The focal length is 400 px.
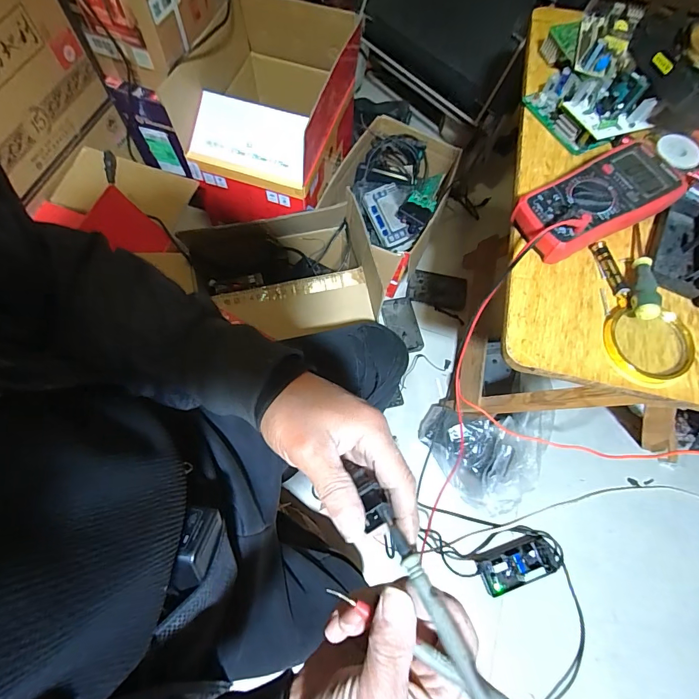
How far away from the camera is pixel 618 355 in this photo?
0.444 meters

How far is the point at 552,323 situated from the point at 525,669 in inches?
30.52

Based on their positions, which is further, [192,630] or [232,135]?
[232,135]

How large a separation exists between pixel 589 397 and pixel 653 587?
501mm

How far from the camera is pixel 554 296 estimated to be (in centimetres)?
47.0

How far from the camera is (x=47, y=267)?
272 millimetres

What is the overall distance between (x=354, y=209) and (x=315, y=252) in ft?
0.581

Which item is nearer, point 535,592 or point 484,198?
point 535,592

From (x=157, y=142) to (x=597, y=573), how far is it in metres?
1.415

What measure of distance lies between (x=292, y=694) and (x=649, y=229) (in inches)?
24.40

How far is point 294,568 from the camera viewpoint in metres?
0.587

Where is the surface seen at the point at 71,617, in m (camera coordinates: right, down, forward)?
(-0.142, 0.138, 0.194)

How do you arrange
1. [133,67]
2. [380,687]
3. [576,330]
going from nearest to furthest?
[380,687] → [576,330] → [133,67]

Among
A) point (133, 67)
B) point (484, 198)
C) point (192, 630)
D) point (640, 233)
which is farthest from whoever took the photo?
point (484, 198)

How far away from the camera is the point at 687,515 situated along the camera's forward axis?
34.89 inches

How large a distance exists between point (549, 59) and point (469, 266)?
52.1 cm

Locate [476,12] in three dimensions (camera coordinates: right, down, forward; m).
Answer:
(0.281, -0.751, 0.914)

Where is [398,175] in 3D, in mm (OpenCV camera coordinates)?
(130, -469, 1088)

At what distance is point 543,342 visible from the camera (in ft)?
1.468

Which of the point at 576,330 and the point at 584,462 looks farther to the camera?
the point at 584,462

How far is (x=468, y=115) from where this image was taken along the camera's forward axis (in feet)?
3.404

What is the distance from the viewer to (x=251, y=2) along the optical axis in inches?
35.15

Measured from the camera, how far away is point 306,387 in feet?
0.911
